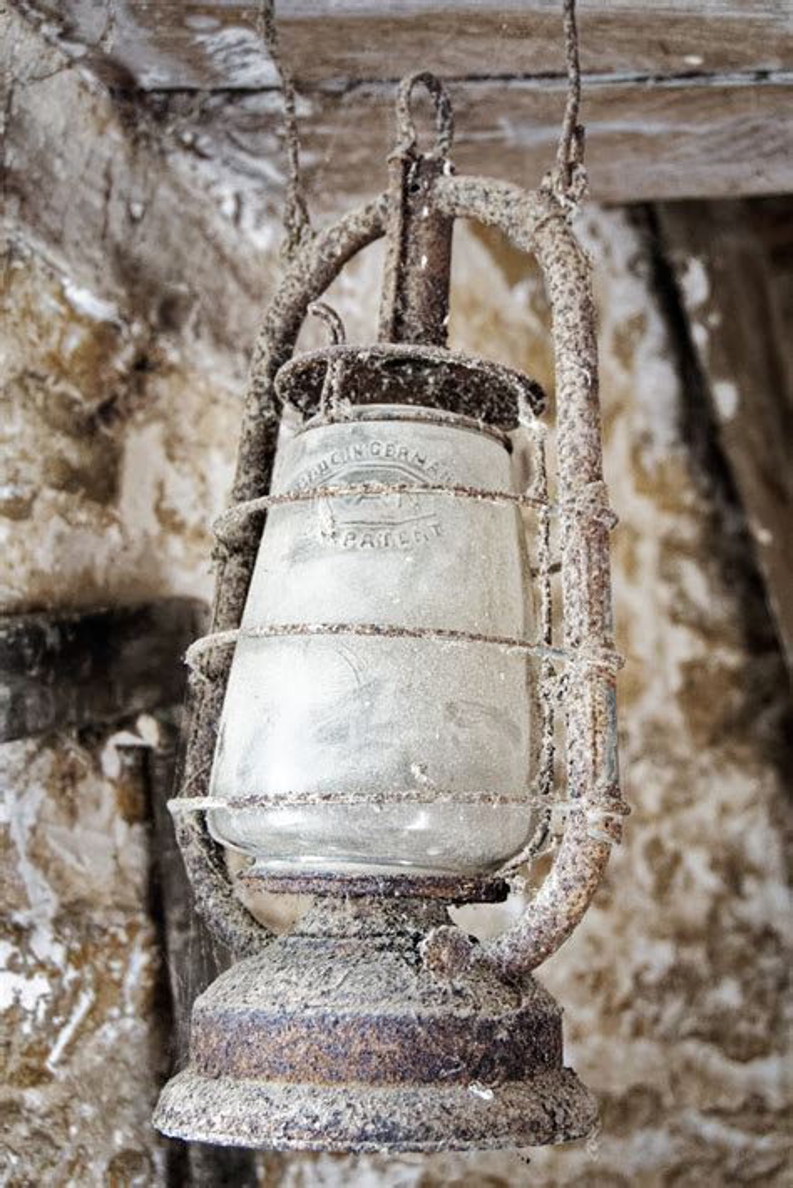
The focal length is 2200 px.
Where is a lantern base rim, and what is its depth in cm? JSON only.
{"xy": [378, 1115], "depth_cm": 53.8}
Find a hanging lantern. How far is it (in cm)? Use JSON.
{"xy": [399, 703], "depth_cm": 57.0}
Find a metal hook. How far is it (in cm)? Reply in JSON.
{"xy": [439, 114], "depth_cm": 65.1}
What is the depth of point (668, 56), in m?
0.717
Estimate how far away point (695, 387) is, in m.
0.946
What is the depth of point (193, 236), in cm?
79.9
